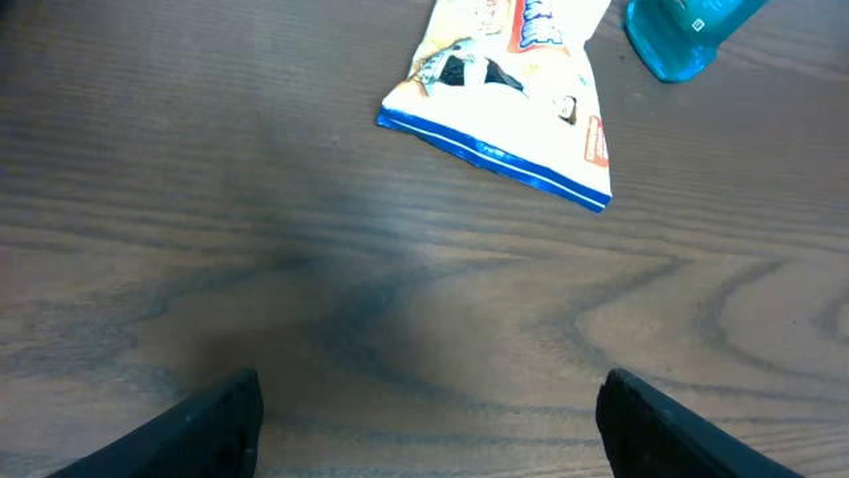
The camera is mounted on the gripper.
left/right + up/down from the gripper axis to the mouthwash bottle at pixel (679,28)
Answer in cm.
To center the mouthwash bottle at pixel (679,28) on the tool axis, the gripper moves 17.9 cm right and 7.3 cm up.
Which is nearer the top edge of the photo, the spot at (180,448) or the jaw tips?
The jaw tips are closer to the top edge than the spot at (180,448).
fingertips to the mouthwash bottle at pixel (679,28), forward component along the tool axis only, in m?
In the gripper's forward direction, the gap from the tips to the mouthwash bottle at pixel (679,28) measures 0.266 m.
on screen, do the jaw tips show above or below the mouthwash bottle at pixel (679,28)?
The jaw tips appear below the mouthwash bottle at pixel (679,28) in the picture.
